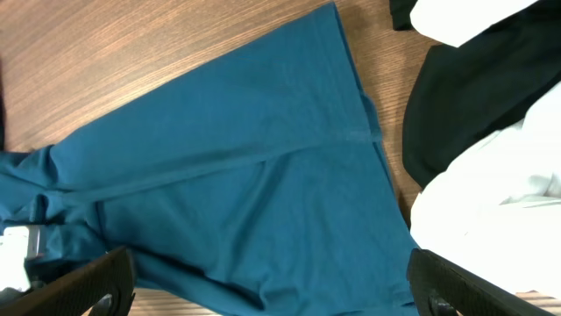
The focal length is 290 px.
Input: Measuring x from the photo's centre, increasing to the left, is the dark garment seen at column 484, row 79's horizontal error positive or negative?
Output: negative
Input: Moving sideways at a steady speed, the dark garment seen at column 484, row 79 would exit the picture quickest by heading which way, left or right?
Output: right
